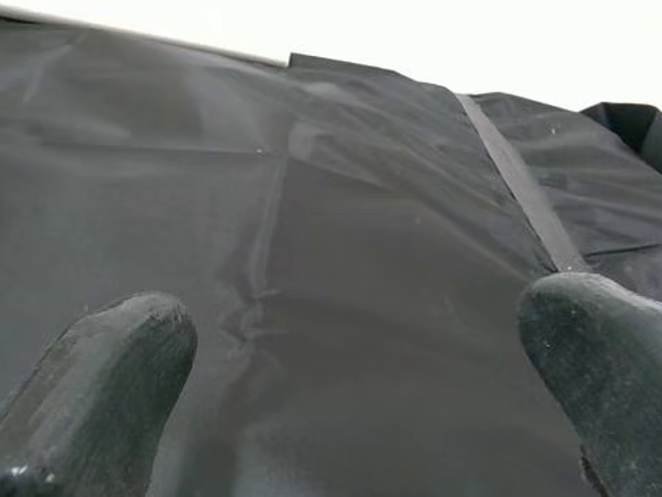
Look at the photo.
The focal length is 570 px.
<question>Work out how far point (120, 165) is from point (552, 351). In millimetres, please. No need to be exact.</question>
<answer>Around 231 millimeters.</answer>
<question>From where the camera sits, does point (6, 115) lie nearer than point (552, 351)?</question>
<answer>No.</answer>
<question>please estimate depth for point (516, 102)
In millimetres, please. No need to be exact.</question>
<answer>The depth is 572 millimeters.</answer>
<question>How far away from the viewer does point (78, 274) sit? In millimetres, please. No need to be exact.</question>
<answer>That's 193 millimeters.</answer>
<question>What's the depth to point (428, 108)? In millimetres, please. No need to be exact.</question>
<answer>503 millimeters from the camera.</answer>
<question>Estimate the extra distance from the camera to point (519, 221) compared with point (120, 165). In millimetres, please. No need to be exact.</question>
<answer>43 millimeters.</answer>
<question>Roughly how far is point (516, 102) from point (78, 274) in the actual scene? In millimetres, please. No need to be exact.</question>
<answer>They're about 492 millimeters apart.</answer>
